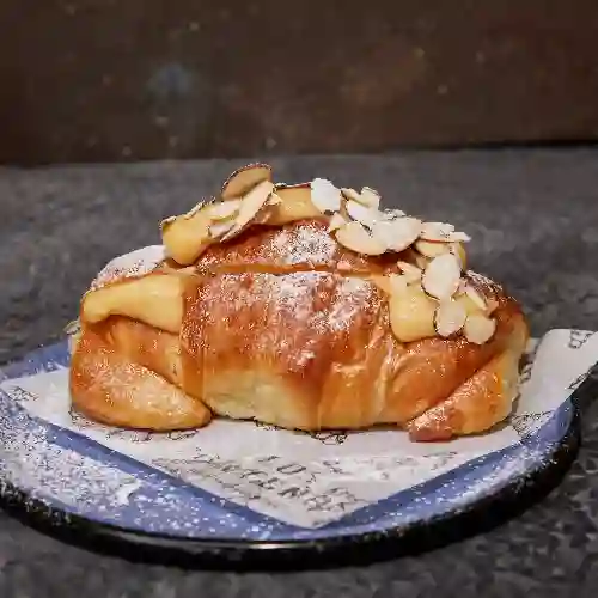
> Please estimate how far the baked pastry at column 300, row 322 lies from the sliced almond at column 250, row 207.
43 mm
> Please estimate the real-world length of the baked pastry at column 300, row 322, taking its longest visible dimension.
135 mm
